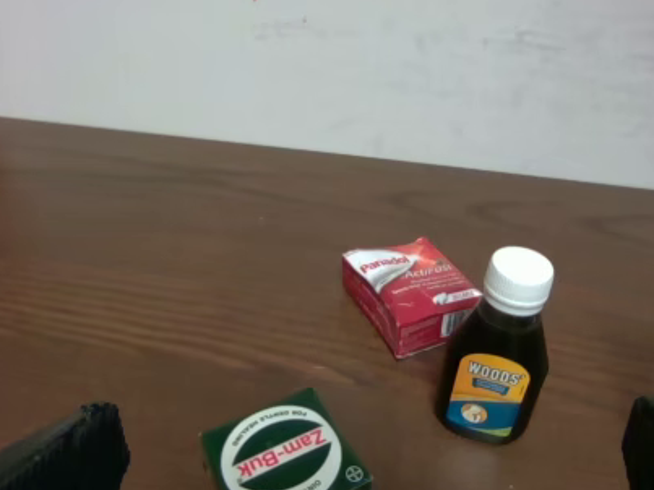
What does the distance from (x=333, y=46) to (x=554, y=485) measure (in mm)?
455

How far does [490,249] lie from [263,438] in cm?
28.2

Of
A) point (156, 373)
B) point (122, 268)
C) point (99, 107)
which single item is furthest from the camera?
point (99, 107)

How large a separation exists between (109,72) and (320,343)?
44.9 cm

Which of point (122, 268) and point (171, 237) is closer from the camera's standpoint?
point (122, 268)

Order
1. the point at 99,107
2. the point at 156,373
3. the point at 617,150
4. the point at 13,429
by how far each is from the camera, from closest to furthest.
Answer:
the point at 13,429 → the point at 156,373 → the point at 617,150 → the point at 99,107

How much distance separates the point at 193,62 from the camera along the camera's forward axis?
1.948ft

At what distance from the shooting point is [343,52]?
1.821ft

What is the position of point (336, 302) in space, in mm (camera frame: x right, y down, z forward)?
(8, 42, 388)

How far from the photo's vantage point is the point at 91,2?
58.0cm

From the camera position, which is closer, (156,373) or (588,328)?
(156,373)

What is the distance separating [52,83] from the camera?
64.3 centimetres

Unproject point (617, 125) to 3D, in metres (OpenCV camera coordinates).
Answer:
(0.310, -0.128, 0.539)

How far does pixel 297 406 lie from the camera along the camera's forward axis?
27.3cm

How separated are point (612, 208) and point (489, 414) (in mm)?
357

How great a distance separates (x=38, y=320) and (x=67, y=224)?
0.131 meters

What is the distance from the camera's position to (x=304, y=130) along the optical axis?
2.010ft

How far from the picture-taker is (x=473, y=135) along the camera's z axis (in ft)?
1.888

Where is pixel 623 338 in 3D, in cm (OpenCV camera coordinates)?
(21.2, 6.7, 36.2)

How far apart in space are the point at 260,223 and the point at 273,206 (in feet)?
0.110

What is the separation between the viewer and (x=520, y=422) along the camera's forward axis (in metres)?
0.274

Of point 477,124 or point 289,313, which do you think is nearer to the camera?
point 289,313

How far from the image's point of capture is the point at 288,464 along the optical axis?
24.5 cm
